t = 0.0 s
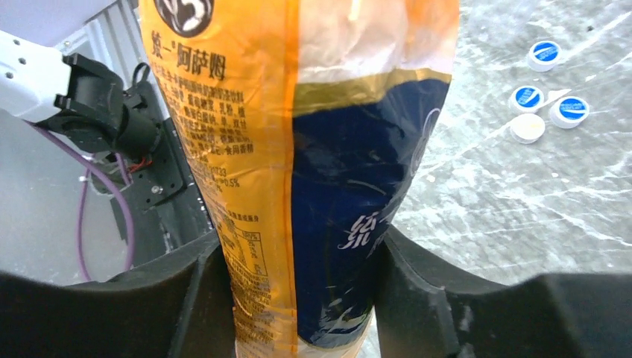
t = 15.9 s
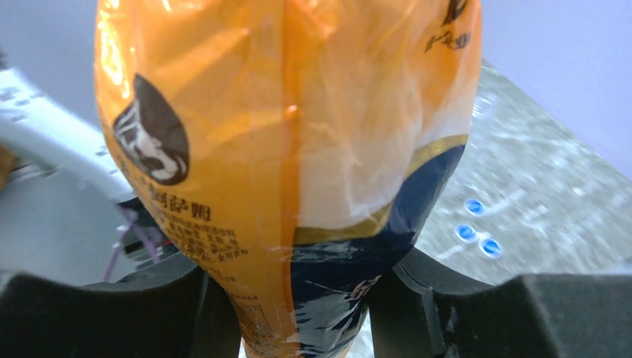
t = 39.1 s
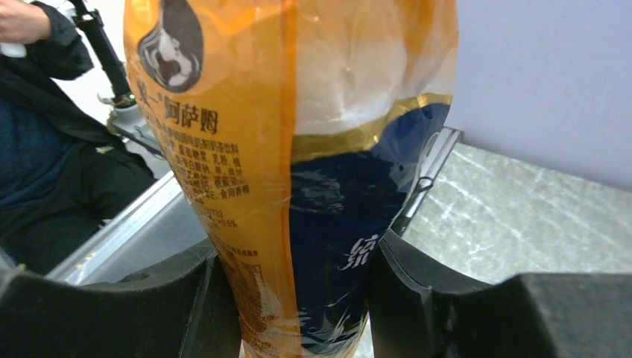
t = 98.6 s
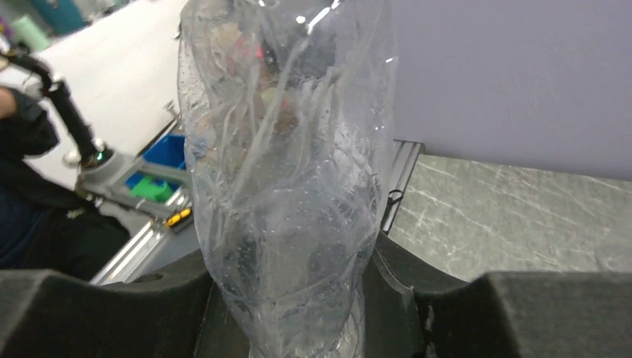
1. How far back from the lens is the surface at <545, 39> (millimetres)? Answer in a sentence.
From the look of it, the surface at <545, 39> is 550 millimetres from the camera.
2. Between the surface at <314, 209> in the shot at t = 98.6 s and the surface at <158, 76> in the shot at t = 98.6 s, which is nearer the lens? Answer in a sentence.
Between the surface at <158, 76> in the shot at t = 98.6 s and the surface at <314, 209> in the shot at t = 98.6 s, the one closer to the camera is the surface at <314, 209> in the shot at t = 98.6 s.
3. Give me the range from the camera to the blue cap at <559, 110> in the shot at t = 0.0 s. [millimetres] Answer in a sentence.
The range from the camera to the blue cap at <559, 110> in the shot at t = 0.0 s is 331 millimetres.
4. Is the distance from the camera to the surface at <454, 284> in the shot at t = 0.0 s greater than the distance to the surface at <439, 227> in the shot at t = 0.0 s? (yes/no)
No.
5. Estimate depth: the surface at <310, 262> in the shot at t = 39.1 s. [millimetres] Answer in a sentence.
The estimated depth of the surface at <310, 262> in the shot at t = 39.1 s from the camera is 74 millimetres.
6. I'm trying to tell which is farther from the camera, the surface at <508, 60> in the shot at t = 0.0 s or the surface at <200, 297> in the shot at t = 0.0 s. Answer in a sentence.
Checking the surface at <508, 60> in the shot at t = 0.0 s against the surface at <200, 297> in the shot at t = 0.0 s, the farther from the camera turns out to be the surface at <508, 60> in the shot at t = 0.0 s.
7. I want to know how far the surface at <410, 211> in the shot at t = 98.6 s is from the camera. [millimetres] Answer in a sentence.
The range from the camera to the surface at <410, 211> in the shot at t = 98.6 s is 681 millimetres.
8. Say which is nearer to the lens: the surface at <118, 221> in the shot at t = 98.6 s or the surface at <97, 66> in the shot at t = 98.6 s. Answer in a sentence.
When the surface at <118, 221> in the shot at t = 98.6 s and the surface at <97, 66> in the shot at t = 98.6 s are compared by distance to the camera, the closer is the surface at <118, 221> in the shot at t = 98.6 s.
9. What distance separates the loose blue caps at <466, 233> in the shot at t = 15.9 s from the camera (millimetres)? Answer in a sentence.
The camera sees the loose blue caps at <466, 233> in the shot at t = 15.9 s at a depth of 527 millimetres.
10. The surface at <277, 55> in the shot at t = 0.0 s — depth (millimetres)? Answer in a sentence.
Measured from the camera, the surface at <277, 55> in the shot at t = 0.0 s is 53 millimetres away.
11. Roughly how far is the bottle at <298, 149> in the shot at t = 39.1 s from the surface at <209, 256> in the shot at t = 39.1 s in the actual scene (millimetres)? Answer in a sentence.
Measured point to point, the bottle at <298, 149> in the shot at t = 39.1 s and the surface at <209, 256> in the shot at t = 39.1 s are 53 millimetres apart.
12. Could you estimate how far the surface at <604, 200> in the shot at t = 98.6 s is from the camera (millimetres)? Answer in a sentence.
The surface at <604, 200> in the shot at t = 98.6 s has a depth from the camera of 604 millimetres.
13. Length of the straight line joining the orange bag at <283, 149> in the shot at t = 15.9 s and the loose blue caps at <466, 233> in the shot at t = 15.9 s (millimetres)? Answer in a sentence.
The orange bag at <283, 149> in the shot at t = 15.9 s and the loose blue caps at <466, 233> in the shot at t = 15.9 s are 541 millimetres apart.
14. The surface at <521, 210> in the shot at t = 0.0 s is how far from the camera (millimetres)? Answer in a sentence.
Relative to the camera, the surface at <521, 210> in the shot at t = 0.0 s sits at a depth of 329 millimetres.
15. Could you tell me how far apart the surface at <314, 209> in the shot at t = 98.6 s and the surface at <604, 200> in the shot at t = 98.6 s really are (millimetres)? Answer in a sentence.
Between the surface at <314, 209> in the shot at t = 98.6 s and the surface at <604, 200> in the shot at t = 98.6 s, the distance is 749 millimetres.
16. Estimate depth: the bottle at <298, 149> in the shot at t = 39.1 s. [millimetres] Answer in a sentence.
The bottle at <298, 149> in the shot at t = 39.1 s is at a depth of 56 millimetres.
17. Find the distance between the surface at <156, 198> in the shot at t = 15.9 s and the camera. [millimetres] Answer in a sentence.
The camera is separated from the surface at <156, 198> in the shot at t = 15.9 s by 61 millimetres.
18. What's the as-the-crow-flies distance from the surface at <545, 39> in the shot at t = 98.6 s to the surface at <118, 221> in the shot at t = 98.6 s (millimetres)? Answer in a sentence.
distance from the surface at <545, 39> in the shot at t = 98.6 s to the surface at <118, 221> in the shot at t = 98.6 s is roughly 1151 millimetres
